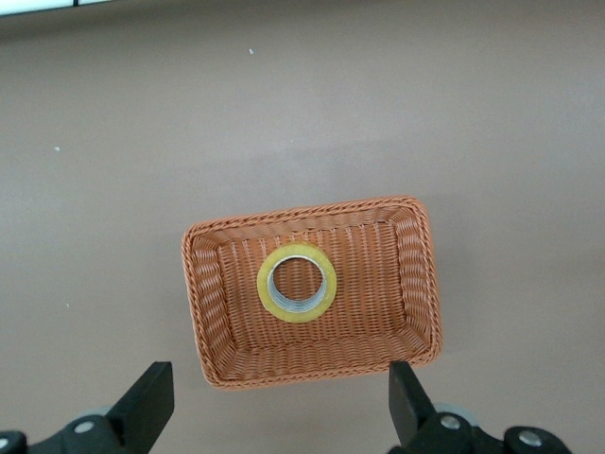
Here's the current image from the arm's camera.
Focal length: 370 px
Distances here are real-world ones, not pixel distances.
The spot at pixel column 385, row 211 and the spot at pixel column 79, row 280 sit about 0.49 m from each other.
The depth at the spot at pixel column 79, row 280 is 0.58 m.
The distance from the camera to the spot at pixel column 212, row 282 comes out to 0.55 m.
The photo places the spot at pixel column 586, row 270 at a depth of 0.57 m.
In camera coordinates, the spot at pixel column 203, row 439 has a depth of 0.59 m.
